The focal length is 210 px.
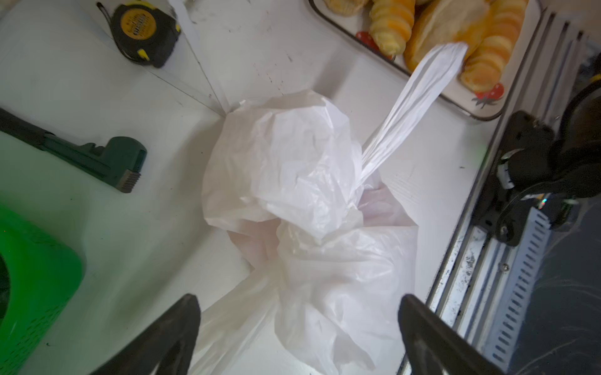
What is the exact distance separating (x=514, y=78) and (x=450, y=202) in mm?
230

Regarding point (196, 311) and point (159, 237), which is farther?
point (159, 237)

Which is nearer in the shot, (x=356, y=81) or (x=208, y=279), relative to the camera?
(x=208, y=279)

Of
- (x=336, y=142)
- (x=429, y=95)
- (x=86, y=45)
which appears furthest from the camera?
(x=86, y=45)

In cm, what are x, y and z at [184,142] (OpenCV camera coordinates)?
(-15.9, -5.7, 28.8)

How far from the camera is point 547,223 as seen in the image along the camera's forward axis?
317mm

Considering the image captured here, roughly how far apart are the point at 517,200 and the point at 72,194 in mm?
604

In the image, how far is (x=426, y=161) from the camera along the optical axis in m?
0.316

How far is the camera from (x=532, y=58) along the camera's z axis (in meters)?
0.359

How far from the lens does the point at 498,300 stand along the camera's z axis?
293 mm

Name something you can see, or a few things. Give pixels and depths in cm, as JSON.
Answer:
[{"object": "white plastic grocery bag", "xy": [293, 162], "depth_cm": 11.8}, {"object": "dark green wrench", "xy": [107, 162], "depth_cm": 25.6}, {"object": "tape measure", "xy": [143, 32], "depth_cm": 27.1}]

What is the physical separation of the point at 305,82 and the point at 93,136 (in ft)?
0.979

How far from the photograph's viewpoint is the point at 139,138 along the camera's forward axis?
0.928 feet

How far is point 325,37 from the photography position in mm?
330

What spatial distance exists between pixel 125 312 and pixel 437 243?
0.416m

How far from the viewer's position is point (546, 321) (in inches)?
11.59

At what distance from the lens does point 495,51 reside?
1.036 feet

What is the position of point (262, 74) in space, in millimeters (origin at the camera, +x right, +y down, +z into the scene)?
(-57, -158, 312)
